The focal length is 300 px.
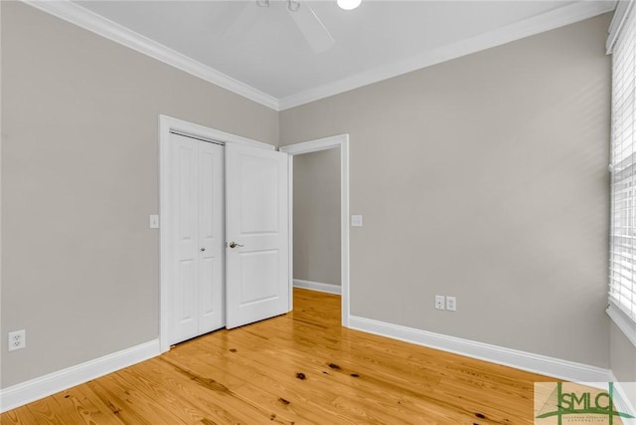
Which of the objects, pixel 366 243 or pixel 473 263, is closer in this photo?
pixel 473 263

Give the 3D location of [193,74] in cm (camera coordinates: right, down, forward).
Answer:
(-124, -137, 296)

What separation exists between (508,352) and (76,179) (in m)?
3.59

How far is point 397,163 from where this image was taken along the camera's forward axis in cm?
300

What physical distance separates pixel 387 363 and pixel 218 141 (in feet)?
8.92

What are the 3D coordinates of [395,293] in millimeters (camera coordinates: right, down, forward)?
(772, 807, 2994)

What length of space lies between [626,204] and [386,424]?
6.41ft

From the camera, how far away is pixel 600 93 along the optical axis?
2123 millimetres

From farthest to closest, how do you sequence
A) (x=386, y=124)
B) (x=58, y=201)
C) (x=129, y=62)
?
1. (x=386, y=124)
2. (x=129, y=62)
3. (x=58, y=201)

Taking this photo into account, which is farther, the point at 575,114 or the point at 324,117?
the point at 324,117

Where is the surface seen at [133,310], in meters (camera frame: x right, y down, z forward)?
(-1.54, 0.81, 2.49)

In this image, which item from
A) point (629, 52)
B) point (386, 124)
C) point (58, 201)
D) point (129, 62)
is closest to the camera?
point (629, 52)

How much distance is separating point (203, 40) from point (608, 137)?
10.5ft

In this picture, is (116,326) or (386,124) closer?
(116,326)

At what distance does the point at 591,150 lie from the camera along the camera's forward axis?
2145 mm

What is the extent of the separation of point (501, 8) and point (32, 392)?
4200mm

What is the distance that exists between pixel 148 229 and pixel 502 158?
3059 mm

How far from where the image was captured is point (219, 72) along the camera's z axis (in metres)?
3.13

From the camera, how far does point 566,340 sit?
220cm

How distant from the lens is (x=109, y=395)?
2.03 m

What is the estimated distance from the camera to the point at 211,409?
185 cm

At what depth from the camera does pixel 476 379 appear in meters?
2.20

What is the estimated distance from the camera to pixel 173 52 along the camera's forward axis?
2744mm
